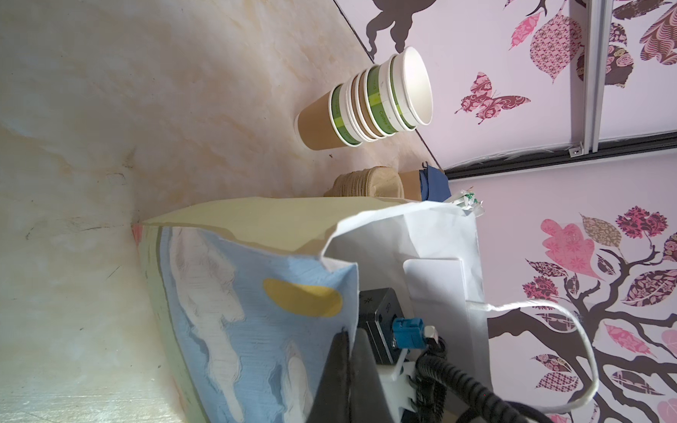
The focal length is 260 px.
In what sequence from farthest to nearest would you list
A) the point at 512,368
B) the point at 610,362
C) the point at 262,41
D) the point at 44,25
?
the point at 512,368 → the point at 610,362 → the point at 262,41 → the point at 44,25

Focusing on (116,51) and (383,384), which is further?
(116,51)

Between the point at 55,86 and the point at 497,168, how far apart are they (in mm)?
1054

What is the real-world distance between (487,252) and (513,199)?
192 mm

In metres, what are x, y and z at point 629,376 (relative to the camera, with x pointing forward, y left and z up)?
(0.557, -0.647, -0.344)

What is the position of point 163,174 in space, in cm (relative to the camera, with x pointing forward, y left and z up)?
(27.1, 18.1, 3.6)

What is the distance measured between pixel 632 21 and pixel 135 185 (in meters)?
0.856

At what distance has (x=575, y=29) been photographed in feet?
1.640

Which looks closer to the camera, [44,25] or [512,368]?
[44,25]

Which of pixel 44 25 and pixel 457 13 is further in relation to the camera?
pixel 457 13

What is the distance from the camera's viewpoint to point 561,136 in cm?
74.7

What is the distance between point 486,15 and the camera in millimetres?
518

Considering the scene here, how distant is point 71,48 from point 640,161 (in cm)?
115.6

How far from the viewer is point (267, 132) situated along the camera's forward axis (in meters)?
0.370

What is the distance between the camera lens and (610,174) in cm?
70.0

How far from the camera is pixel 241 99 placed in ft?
1.121

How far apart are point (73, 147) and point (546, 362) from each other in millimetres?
963

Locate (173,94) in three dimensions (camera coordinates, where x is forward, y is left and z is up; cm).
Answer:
(28.1, 18.0, 12.0)

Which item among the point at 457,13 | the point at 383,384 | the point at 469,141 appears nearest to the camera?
the point at 383,384

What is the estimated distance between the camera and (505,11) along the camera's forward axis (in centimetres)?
50.6

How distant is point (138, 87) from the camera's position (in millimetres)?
258

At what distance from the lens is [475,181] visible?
942 mm

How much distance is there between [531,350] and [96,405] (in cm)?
86.8
